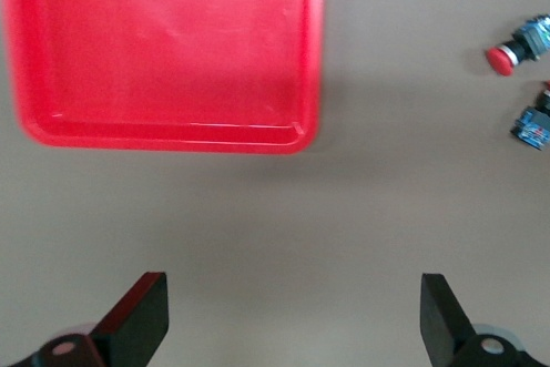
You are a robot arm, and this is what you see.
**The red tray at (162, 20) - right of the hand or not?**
nope

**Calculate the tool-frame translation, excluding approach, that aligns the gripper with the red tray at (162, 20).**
170mm to the left / 146mm up

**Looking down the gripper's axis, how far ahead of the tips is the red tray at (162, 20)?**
330mm

